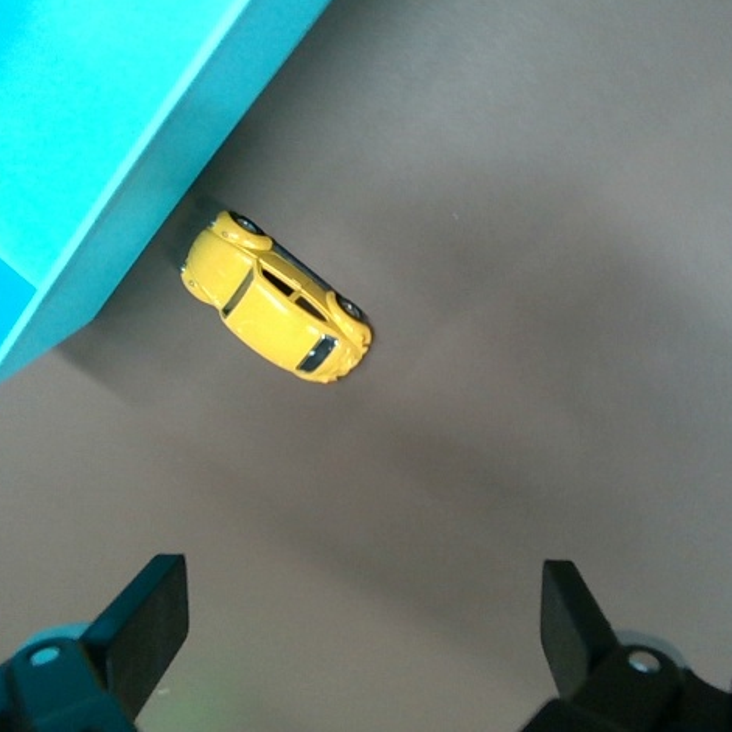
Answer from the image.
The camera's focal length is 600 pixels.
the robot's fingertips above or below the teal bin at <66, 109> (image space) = below
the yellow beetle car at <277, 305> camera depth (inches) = 11.8
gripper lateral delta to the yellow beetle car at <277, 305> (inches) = 2.1 left
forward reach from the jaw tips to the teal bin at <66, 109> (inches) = 6.4
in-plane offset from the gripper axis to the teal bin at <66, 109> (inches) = 6.5 left, 7.2 up
